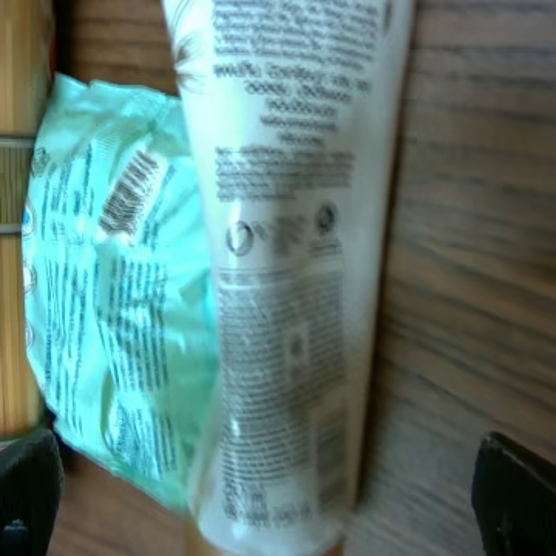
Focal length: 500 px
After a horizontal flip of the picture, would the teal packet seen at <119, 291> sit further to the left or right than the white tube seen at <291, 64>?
Right.

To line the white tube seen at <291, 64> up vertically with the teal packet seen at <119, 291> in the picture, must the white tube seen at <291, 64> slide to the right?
No.

